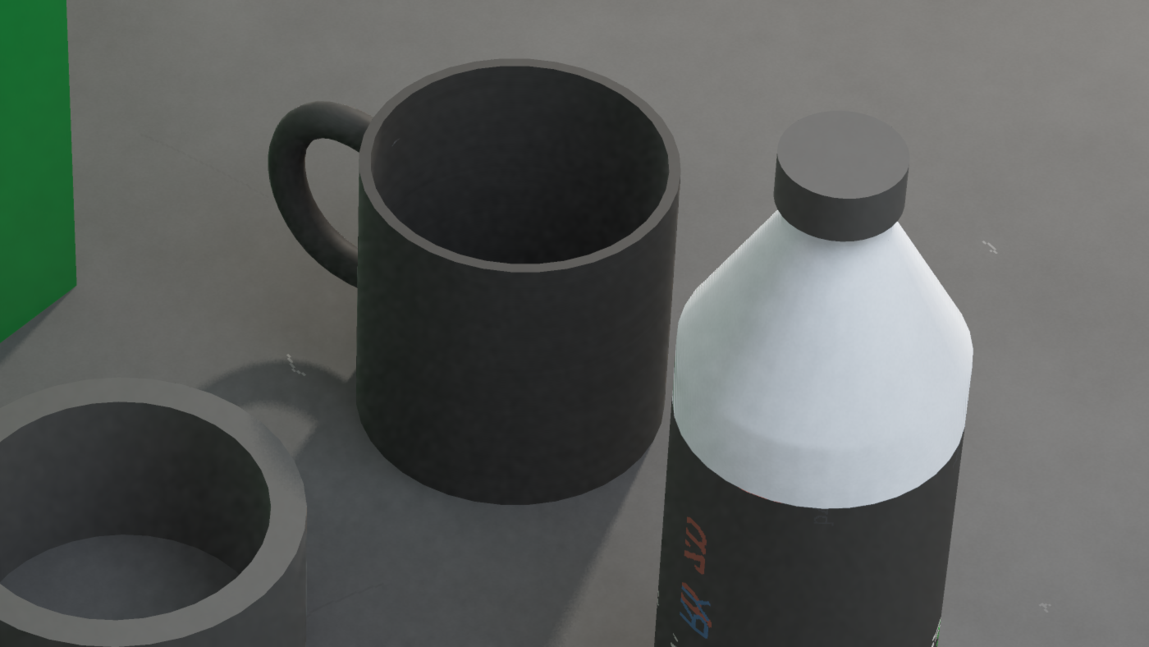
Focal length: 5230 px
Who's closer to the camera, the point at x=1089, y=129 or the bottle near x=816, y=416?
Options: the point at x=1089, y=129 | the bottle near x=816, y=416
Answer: the bottle near x=816, y=416
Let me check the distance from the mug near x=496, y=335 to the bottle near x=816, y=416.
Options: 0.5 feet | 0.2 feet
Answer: 0.5 feet
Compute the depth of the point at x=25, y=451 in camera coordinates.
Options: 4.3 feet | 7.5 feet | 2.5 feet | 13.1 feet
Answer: 4.3 feet
